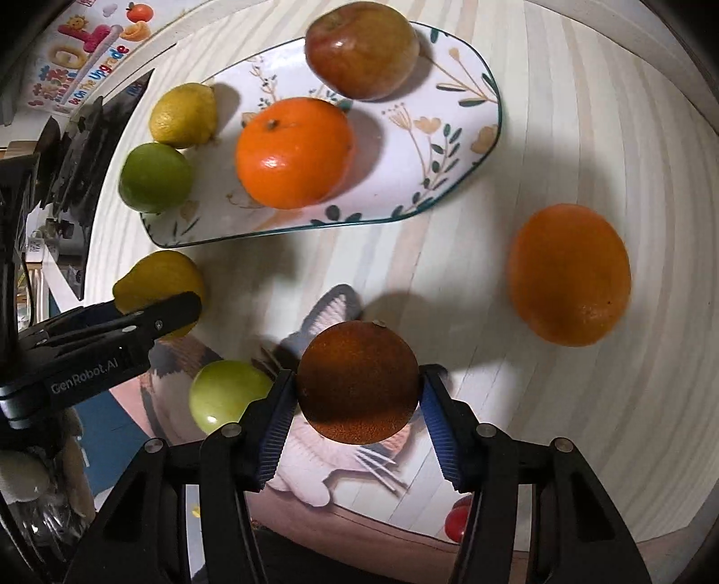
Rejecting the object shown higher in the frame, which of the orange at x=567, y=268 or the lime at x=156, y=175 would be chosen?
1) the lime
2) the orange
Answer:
2)
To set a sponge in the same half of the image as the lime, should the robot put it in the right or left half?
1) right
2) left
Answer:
2)
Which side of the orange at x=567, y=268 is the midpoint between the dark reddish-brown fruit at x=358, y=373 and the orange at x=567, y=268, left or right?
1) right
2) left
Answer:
2)
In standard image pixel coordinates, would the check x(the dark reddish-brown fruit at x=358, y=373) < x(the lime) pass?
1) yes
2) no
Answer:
2)
